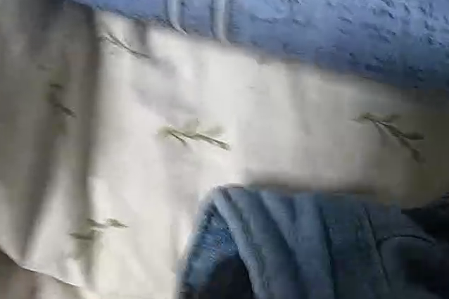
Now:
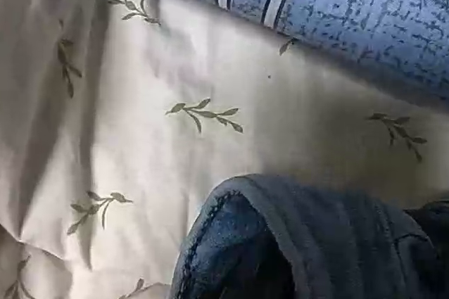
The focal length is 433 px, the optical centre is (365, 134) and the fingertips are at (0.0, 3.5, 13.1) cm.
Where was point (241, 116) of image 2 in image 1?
[226, 134]
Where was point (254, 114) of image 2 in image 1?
[238, 130]
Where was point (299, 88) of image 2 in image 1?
[282, 98]
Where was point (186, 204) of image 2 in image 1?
[177, 223]
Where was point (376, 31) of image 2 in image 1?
[322, 26]
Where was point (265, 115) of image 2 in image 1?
[248, 130]
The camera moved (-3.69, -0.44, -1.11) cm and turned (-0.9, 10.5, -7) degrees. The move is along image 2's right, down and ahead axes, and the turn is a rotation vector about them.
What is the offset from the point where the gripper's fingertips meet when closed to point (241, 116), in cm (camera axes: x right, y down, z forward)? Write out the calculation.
In image 1: (226, 134)
Lens distortion: small
Corrected for the turn = (226, 134) rotated by (0.9, -10.5, 7) degrees = (134, 103)
Shift in x = 134 - 241 = -107 px
Pixels from centre = 134 - 365 = -231 px
Depth = (focal length * move right - pixels from centre * move ahead) / shift = (433 * (-3.69) - (-231) * (-1.11)) / (-107) = (-1597.77 - 256.41) / (-107) = -1854.18 / (-107) = 17.3 cm
Right of the camera: about -5.2 cm
Down from the camera: about -0.8 cm
Offset = (right, down, depth) - fingertips = (-5.2, -0.8, 17.3) - (0.0, 3.5, 13.1) = (-5.2, -4.3, 4.2) cm
Would closing now pinch that exact spot? no
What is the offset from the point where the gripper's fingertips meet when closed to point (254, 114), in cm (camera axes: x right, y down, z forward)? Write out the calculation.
In image 1: (238, 130)
Lens distortion: small
Corrected for the turn = (238, 130) rotated by (0.9, -10.5, 7) degrees = (148, 101)
Shift in x = 148 - 254 = -106 px
Pixels from centre = 148 - 365 = -217 px
Depth = (focal length * move right - pixels from centre * move ahead) / shift = (433 * (-3.69) - (-217) * (-1.11)) / (-106) = (-1597.77 - 240.87) / (-106) = -1838.64 / (-106) = 17.3 cm
Right of the camera = (x - centre x) * depth / focal length = (254 - 365) * 17.3 / 433 = -4.4 cm
Down from the camera = (y - centre y) * depth / focal length = (114 - 134) * 17.3 / 433 = -0.8 cm
Offset = (right, down, depth) - fingertips = (-4.4, -0.8, 17.3) - (0.0, 3.5, 13.1) = (-4.4, -4.3, 4.2) cm
Would closing now pinch that exact spot? no
